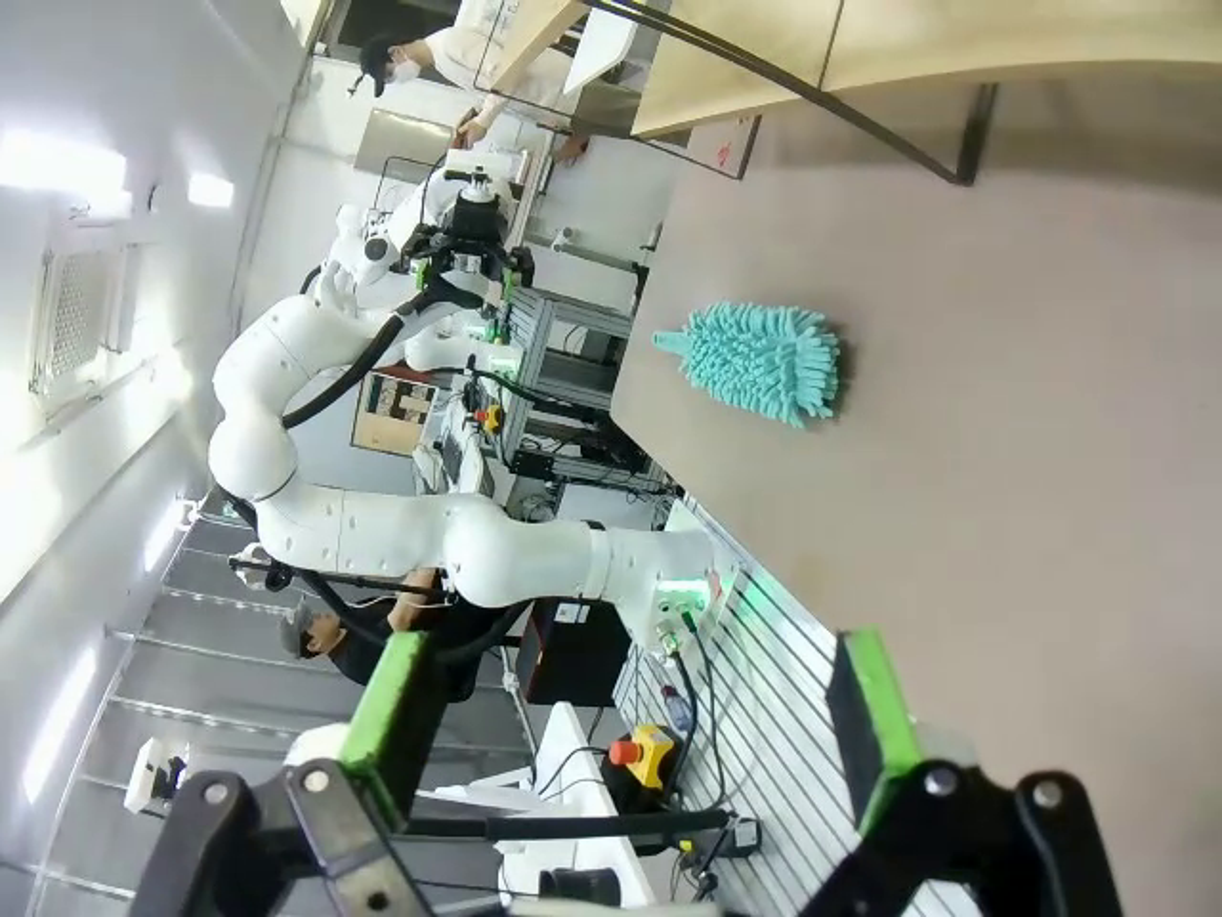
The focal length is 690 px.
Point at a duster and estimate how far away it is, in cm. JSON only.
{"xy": [755, 365], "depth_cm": 65.3}
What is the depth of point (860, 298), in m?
0.598
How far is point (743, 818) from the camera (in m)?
0.781
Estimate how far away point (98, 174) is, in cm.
227.6
